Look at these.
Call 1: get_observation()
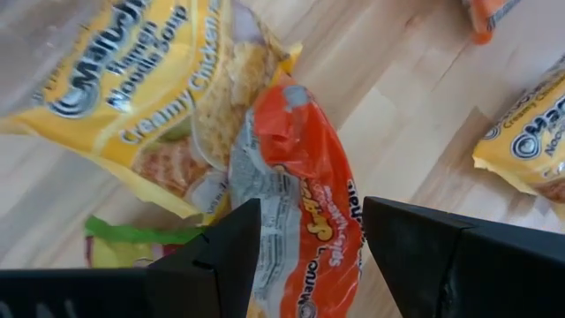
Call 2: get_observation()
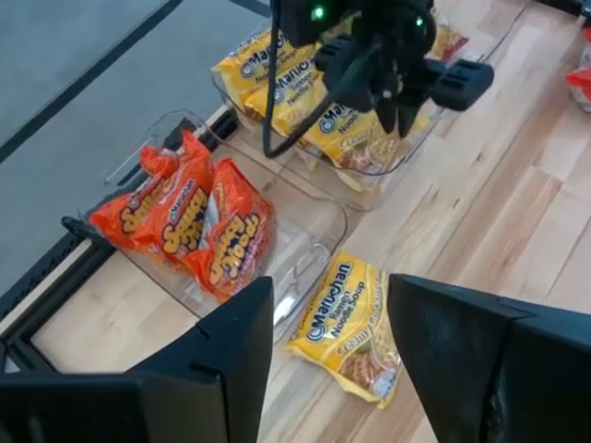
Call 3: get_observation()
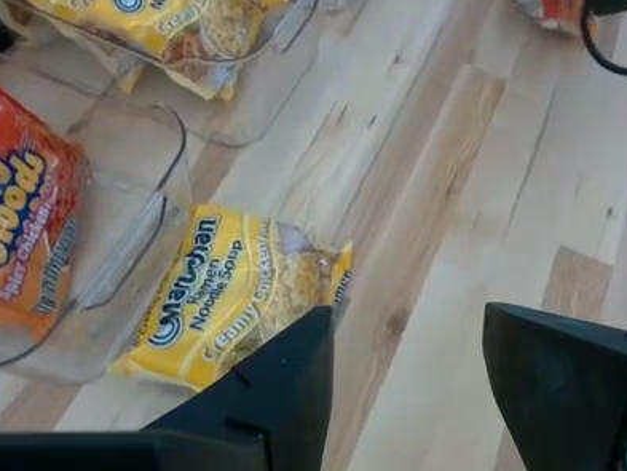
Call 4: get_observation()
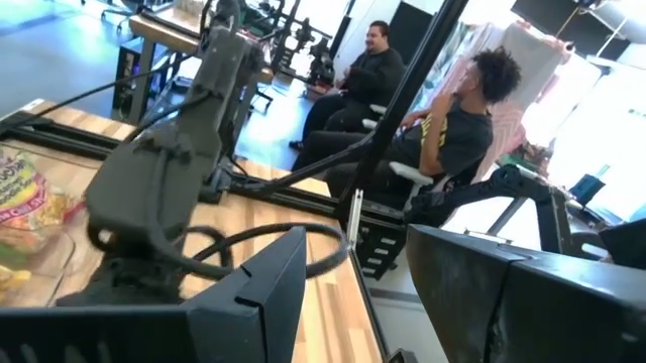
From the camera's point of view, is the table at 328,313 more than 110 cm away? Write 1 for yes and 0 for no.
0
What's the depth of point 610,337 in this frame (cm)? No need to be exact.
Somewhere near 4 cm.
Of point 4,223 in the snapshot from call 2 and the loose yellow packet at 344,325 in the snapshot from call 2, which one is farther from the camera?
Point 4,223 in the snapshot from call 2.
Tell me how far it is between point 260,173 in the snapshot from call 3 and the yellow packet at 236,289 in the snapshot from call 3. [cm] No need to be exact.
About 12 cm apart.
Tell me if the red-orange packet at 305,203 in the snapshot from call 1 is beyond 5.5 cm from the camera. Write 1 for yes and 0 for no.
1
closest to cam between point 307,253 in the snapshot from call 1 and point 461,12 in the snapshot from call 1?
Point 307,253 in the snapshot from call 1 is the nearer one.
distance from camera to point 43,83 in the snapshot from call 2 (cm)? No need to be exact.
I'd say 184 cm.
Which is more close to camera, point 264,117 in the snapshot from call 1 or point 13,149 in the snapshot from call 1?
Point 264,117 in the snapshot from call 1.
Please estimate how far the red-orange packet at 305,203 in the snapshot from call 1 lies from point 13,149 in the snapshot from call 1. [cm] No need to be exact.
18 cm or so.
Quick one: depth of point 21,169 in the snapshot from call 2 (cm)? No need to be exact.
164 cm from the camera.
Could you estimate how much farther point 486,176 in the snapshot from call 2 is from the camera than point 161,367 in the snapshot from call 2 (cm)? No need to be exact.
Point 486,176 in the snapshot from call 2 is farther by 45 cm.
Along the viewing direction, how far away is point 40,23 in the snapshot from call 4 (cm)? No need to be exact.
Maybe 324 cm.
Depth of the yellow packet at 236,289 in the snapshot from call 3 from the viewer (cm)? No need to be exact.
Approximately 33 cm.
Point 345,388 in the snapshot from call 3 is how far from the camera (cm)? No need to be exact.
About 34 cm.
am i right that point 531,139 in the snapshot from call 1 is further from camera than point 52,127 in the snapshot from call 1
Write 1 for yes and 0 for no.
1
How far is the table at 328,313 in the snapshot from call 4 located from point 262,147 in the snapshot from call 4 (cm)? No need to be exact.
It's about 241 cm.
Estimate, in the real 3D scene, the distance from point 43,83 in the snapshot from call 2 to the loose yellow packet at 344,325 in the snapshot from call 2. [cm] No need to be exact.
approx 204 cm
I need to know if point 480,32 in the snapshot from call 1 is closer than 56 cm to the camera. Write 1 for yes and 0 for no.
1
